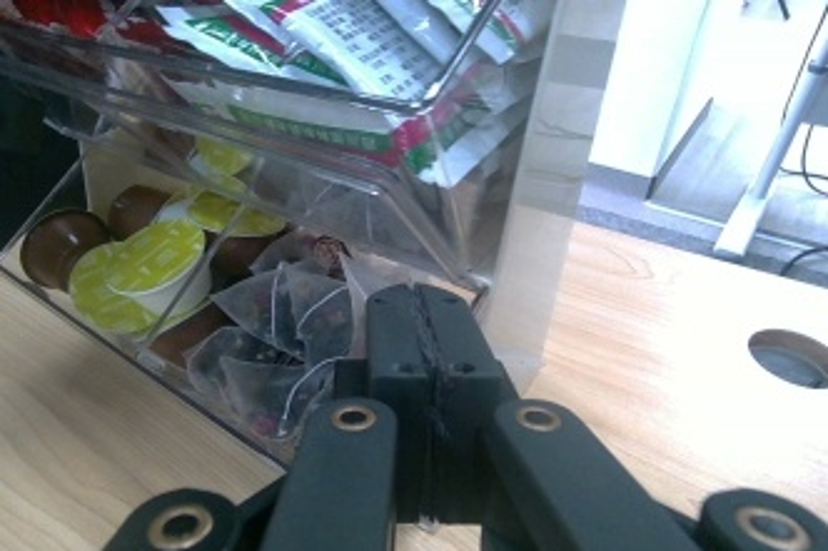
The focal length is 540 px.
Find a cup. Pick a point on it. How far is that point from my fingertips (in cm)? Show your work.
Where the fingertips would meet: at (408, 340), depth ≈ 11.2 cm
Cup: at (68, 233), depth ≈ 30.9 cm
Forward = object depth - fingertip depth = 30.9 - 11.2 = 19.7 cm
Right of the fingertips ≈ -17.9 cm
Down from the fingertips ≈ -4.7 cm
Total distance = √(forward² + right² + down²) = √(19.7² + (-17.9)² + (-4.7)²) = 27.0 cm
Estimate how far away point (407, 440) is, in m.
0.082
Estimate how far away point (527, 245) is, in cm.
20.2
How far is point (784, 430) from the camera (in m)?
0.285
